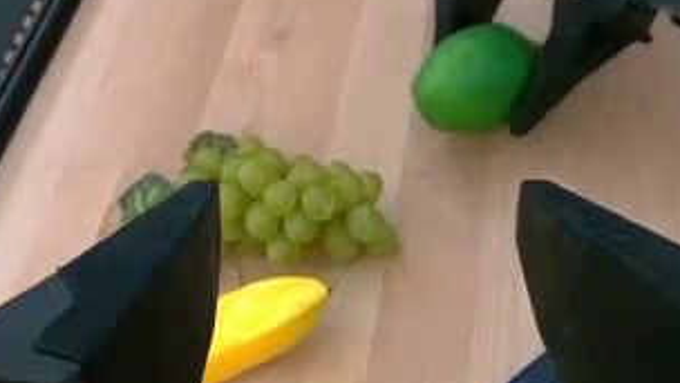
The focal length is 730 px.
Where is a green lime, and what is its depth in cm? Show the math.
Position in the image: (477, 70)
Edges: (445, 130), (500, 25)
Size in the image = sqrt((500 - 445)^2 + (130 - 25)^2) = 119 px
Physical size: about 6.0 cm
Distance = focal length * physical size / size in the image = 730 * 6.0 / 119 = 36.8 cm
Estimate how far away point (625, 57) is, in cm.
39.5
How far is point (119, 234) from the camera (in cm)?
8.5
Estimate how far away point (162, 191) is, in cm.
39.5
